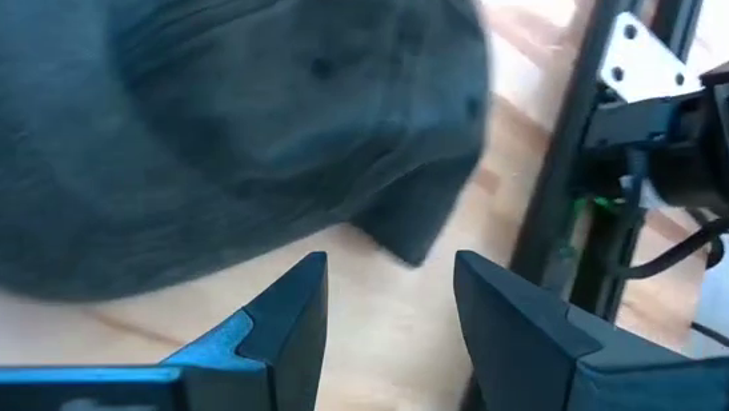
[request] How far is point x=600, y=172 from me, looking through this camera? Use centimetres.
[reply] Roughly 24.3 centimetres from the viewpoint.
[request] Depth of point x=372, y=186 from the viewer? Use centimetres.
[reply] Maybe 17.1 centimetres.
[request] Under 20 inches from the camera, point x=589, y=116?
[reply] yep
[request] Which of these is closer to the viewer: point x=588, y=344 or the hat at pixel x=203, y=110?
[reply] Closer: point x=588, y=344
